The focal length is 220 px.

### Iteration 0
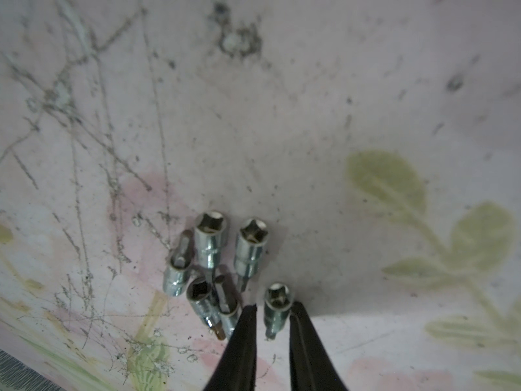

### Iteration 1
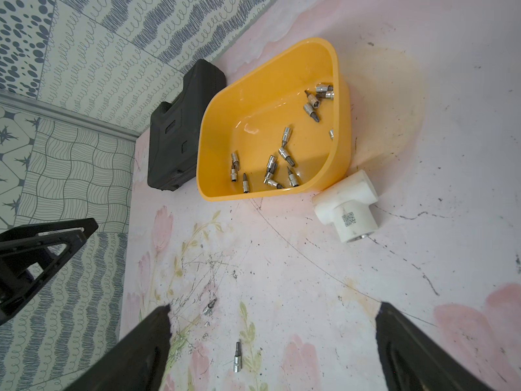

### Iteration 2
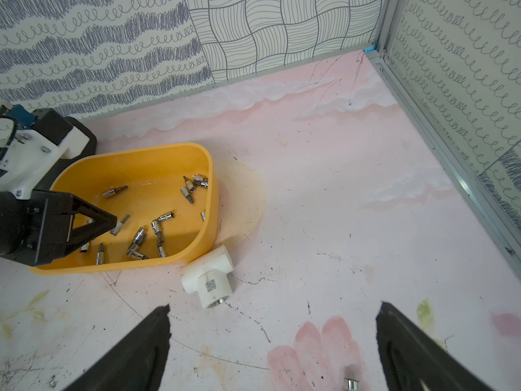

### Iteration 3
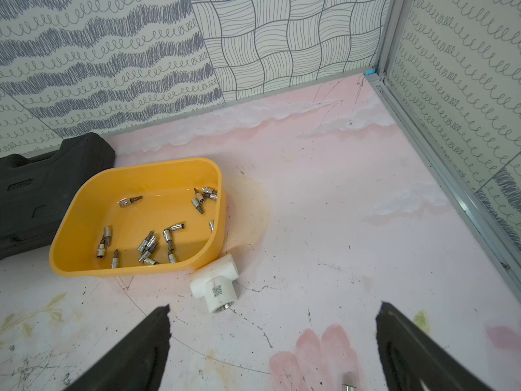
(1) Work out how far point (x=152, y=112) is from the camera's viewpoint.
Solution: about 54.1 cm
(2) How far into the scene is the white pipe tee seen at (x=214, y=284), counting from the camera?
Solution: about 28.5 cm
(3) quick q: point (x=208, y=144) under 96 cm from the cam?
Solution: yes
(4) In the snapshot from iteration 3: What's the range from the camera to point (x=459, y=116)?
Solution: about 35.6 cm
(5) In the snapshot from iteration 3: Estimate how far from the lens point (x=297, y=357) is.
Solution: about 26.3 cm
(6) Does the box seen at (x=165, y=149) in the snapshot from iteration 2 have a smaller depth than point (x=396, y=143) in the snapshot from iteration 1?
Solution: no
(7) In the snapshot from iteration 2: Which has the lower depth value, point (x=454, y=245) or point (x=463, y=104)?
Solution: point (x=454, y=245)
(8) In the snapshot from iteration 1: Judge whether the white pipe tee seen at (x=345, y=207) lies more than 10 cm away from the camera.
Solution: yes
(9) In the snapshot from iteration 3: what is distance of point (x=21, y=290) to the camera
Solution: about 37.4 cm
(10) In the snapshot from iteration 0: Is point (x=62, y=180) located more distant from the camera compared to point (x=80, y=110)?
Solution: yes
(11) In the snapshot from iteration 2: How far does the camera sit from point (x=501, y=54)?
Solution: about 27.1 cm
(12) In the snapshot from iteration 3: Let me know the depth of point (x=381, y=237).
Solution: about 31.1 cm
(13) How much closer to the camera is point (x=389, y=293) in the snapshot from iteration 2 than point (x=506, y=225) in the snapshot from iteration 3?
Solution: 5.9 cm
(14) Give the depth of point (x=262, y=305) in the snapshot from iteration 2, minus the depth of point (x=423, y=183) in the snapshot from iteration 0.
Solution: 22.4 cm
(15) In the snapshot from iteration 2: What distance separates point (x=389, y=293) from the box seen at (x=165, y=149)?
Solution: about 35.5 cm
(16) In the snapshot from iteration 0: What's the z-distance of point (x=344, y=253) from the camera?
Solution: about 7.3 cm
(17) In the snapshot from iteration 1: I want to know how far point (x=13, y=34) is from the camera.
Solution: about 47.4 cm
